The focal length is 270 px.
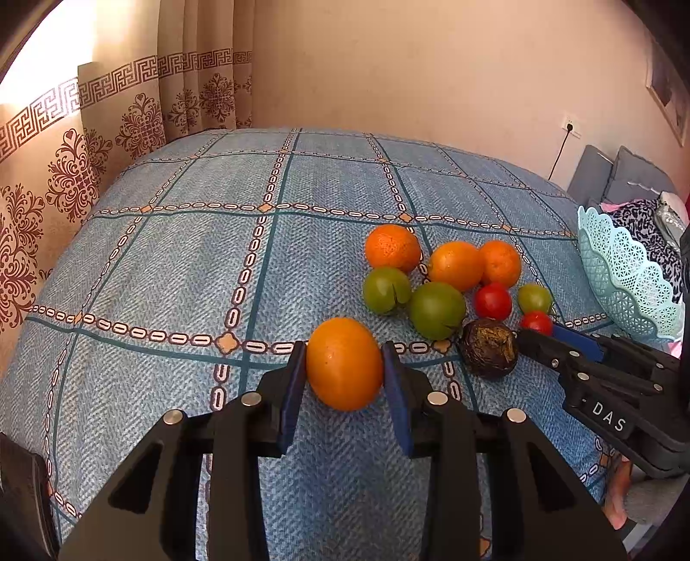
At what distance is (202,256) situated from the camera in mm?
176

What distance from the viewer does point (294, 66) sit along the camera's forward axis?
2.510ft

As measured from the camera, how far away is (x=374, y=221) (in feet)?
0.764

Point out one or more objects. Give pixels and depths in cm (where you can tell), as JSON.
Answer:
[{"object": "blue checked cover", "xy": [194, 258], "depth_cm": 17.2}, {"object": "cable", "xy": [569, 130]}, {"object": "orange fruit", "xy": [343, 367], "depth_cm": 10.7}]

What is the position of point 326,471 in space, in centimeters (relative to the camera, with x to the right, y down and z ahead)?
(-0.7, 8.8, 10.2)

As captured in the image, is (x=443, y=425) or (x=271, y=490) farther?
(x=271, y=490)

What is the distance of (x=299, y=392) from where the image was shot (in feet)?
0.306

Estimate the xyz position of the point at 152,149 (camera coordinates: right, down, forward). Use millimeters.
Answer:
(-359, -255, 361)

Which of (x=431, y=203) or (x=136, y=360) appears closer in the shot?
(x=136, y=360)

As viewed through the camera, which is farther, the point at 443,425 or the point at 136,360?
the point at 136,360

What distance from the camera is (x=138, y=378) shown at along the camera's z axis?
0.111 meters

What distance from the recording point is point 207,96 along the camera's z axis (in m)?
0.531

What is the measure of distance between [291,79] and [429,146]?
2.490 ft

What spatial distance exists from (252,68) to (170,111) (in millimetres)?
611

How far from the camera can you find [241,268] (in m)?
0.174

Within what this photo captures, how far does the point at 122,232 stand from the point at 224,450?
9.20 inches

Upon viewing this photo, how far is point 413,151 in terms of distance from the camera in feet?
1.266

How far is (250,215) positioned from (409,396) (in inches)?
7.67
